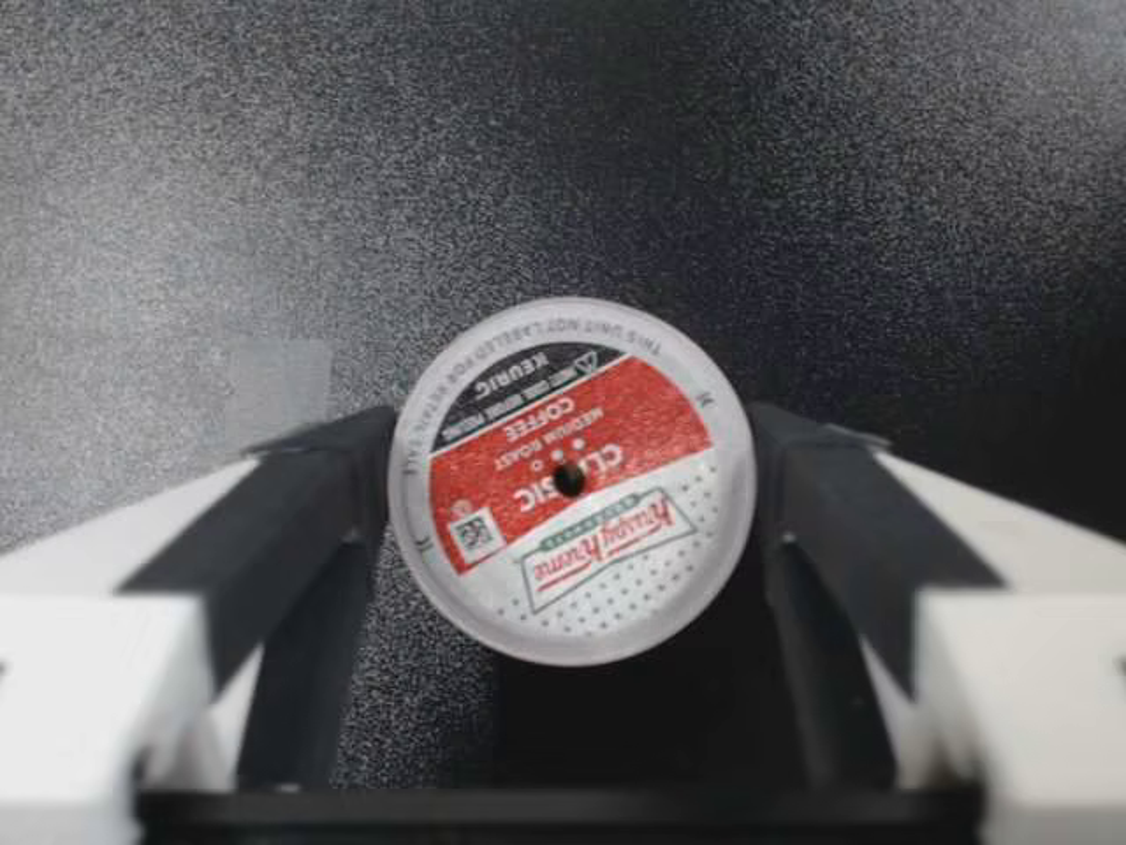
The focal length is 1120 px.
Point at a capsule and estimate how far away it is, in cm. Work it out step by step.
Position in the image: (572, 502)
Edge pixels: (546, 664), (598, 302)
Apparent span = sqrt((598 - 546)^2 + (664 - 302)^2) = 366 px
Real span: about 4.9 cm
Distance from the camera = focal length * real span / apparent span = 1120 * 4.9 / 366 = 15.0 cm
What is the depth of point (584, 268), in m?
0.195
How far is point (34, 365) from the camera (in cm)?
19.8
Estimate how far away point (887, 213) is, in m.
0.193
